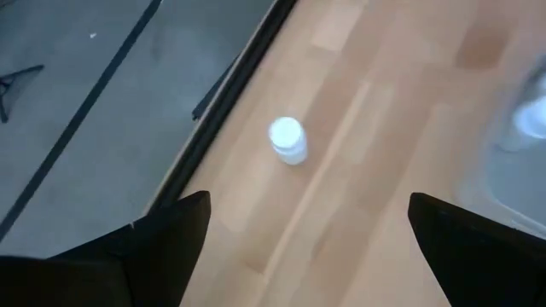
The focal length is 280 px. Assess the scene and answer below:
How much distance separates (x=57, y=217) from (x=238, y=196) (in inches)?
59.69

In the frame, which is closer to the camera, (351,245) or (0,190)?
(351,245)

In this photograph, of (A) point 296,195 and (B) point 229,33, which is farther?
(B) point 229,33

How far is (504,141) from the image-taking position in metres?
0.32

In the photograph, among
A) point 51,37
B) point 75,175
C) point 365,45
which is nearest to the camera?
point 365,45

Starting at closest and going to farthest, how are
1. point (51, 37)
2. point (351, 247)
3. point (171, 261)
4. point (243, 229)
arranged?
1. point (171, 261)
2. point (351, 247)
3. point (243, 229)
4. point (51, 37)

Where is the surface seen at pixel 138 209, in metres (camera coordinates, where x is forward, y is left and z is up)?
(1.326, 0.661, -0.257)

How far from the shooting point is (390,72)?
375mm

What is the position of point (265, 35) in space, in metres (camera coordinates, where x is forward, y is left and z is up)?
(0.411, 0.015, 0.181)

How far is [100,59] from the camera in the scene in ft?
5.43

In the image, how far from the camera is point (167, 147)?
1.40m

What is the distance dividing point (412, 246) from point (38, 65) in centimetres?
226.9

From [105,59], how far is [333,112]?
1.77 meters

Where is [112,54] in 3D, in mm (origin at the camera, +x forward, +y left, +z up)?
(1650, 985, 615)

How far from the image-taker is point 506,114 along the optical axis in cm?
33.3

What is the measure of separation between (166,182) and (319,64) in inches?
10.62

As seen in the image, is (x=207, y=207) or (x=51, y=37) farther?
(x=51, y=37)

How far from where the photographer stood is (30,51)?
178.0cm

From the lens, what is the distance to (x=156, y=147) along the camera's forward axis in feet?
4.62

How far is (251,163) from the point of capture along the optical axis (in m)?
0.37

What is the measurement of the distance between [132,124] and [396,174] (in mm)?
1475

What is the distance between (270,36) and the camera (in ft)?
1.36

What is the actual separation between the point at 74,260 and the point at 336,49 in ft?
1.33
